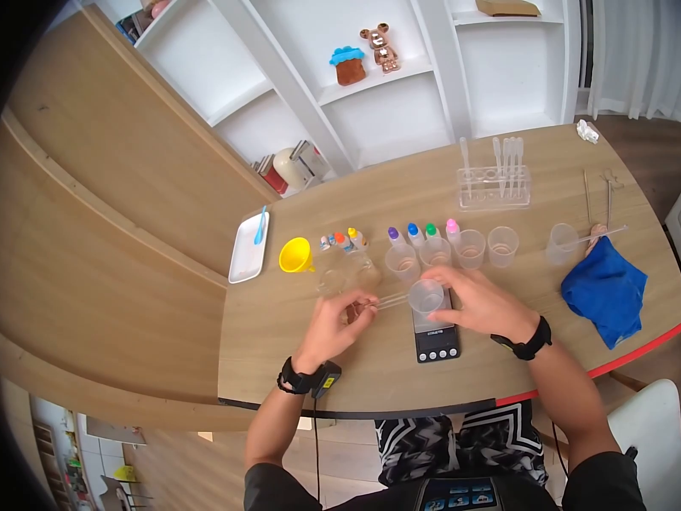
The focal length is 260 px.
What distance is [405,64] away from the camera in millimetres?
1085

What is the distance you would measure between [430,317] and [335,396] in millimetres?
238

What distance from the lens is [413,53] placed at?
103.5 cm

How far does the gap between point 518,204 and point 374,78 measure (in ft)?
3.673

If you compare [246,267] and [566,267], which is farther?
[246,267]

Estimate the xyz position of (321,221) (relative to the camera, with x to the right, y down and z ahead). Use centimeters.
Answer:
(-5.0, -8.5, 66.0)

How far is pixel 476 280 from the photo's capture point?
304 mm

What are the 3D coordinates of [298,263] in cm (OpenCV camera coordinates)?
(-7.2, 1.3, 44.9)

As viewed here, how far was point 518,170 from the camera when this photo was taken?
0.374 metres

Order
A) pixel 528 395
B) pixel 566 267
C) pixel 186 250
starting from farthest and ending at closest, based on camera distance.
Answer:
pixel 186 250 > pixel 566 267 > pixel 528 395

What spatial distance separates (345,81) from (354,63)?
0.369ft

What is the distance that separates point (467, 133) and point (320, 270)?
1334 millimetres

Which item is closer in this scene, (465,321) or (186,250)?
(465,321)

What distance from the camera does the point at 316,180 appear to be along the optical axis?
5.718 ft

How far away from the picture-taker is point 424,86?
119.4cm

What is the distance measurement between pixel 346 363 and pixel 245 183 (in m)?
0.942

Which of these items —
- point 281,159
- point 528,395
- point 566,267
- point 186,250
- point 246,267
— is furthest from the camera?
point 281,159

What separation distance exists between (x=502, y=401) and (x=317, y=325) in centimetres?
31.6

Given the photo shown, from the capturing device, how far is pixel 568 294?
11.69 inches

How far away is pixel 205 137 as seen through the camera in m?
0.930

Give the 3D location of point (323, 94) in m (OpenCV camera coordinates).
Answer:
(-0.121, -0.895, 1.265)

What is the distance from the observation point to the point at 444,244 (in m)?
0.450

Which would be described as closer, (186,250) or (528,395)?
(528,395)
